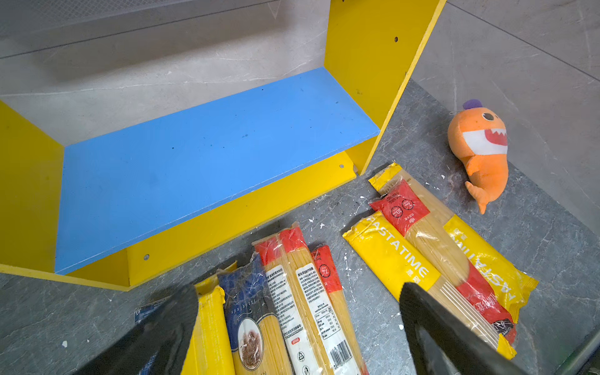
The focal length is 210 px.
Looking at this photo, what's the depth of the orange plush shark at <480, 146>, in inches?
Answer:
17.8
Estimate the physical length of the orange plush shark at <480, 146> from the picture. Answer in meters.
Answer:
0.205
